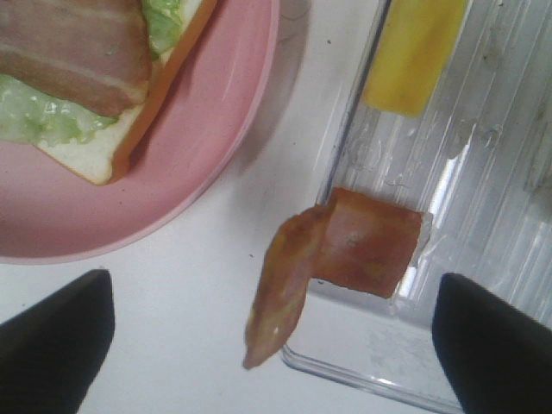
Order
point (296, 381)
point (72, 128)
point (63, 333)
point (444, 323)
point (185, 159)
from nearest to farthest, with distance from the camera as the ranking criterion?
point (63, 333) < point (444, 323) < point (72, 128) < point (185, 159) < point (296, 381)

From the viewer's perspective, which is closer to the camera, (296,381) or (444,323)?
(444,323)

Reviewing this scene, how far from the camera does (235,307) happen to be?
0.21 m

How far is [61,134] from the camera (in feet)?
0.56

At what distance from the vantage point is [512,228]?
0.633 feet

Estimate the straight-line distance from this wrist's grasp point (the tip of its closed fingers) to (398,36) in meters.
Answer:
0.08

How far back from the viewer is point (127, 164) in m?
0.19

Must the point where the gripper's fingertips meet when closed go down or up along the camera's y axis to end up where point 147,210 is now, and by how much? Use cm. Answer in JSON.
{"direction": "up", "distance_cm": 2.3}

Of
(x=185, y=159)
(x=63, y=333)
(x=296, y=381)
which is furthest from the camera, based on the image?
(x=296, y=381)

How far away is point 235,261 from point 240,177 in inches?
1.59

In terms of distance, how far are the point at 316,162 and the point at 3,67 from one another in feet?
0.43

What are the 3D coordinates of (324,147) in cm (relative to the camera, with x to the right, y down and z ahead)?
(2.2, -1.9, 19.2)

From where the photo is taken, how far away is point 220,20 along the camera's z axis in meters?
0.18

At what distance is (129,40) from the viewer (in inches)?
6.29

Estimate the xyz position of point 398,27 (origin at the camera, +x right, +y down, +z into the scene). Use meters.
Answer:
(0.035, -0.046, 0.123)

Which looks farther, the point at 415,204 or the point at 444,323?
the point at 415,204

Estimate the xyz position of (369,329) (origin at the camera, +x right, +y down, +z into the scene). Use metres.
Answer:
(0.043, 0.064, 0.200)

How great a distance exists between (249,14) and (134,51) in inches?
1.94

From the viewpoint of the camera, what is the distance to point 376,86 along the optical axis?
12.7 cm

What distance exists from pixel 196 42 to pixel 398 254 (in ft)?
0.41

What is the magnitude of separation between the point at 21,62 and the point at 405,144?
0.16 meters

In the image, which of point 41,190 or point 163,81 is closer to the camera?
point 163,81

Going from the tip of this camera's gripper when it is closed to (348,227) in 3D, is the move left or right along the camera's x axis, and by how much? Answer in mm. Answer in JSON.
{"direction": "right", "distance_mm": 32}

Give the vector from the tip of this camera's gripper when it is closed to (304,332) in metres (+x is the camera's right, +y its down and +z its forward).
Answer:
(0.011, 0.026, 0.054)

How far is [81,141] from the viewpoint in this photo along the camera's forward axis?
171mm

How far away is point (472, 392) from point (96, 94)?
15.4 centimetres

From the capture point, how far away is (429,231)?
0.20 m
